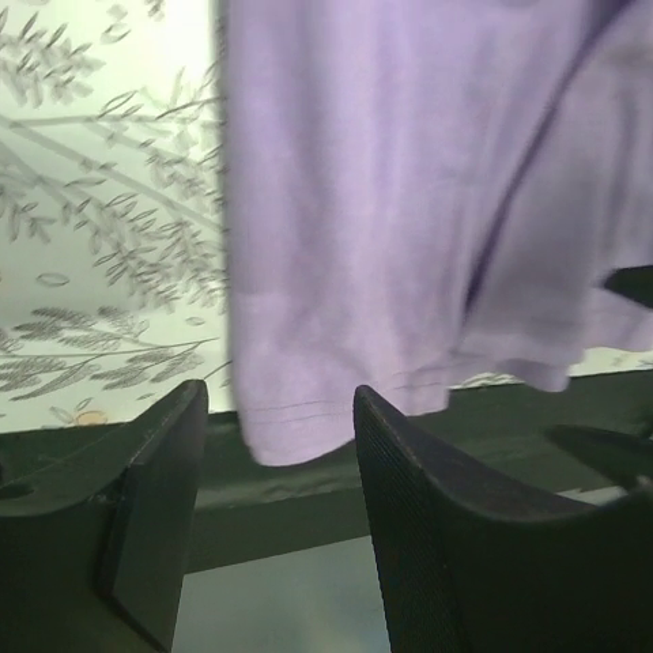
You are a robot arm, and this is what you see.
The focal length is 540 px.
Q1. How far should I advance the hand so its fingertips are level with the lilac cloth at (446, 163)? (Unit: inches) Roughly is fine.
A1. Roughly 3 in.

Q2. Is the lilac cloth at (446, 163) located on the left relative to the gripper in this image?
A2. no

